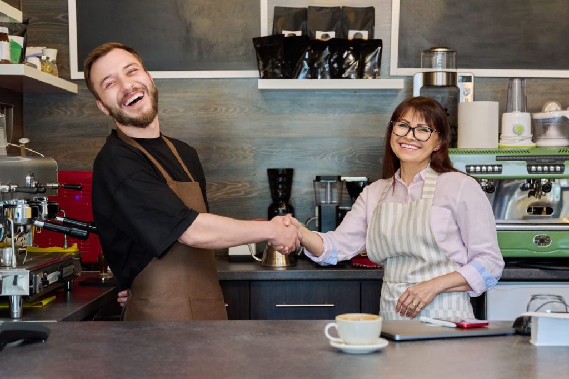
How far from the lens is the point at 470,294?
85.4 inches

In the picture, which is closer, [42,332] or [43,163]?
[42,332]

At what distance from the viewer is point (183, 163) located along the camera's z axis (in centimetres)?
227

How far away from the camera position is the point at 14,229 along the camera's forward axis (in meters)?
2.12

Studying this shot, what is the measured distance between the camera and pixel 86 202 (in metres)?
3.05

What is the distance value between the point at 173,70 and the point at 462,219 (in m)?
1.79

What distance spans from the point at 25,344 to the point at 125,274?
639 millimetres

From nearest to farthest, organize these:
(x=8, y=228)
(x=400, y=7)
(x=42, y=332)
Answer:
1. (x=42, y=332)
2. (x=8, y=228)
3. (x=400, y=7)

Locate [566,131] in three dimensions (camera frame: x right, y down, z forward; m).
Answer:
(1.23, -0.25, 2.91)

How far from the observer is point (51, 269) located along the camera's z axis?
226 centimetres

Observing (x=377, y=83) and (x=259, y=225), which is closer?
(x=259, y=225)

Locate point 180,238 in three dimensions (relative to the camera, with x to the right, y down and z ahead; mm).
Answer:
(-305, 143, 1957)

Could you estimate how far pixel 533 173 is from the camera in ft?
9.05

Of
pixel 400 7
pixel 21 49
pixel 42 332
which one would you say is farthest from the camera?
pixel 400 7

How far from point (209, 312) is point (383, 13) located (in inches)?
75.6

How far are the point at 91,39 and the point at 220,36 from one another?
66 centimetres

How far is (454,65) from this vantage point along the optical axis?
317cm

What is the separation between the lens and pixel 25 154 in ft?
10.5

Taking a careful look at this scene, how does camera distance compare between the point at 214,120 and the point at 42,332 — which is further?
the point at 214,120

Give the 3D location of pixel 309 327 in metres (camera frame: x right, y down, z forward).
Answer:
(0.06, 0.33, 1.58)

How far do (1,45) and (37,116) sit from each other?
0.93 m

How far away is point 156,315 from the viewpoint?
206cm

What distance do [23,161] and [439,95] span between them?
1.85 m
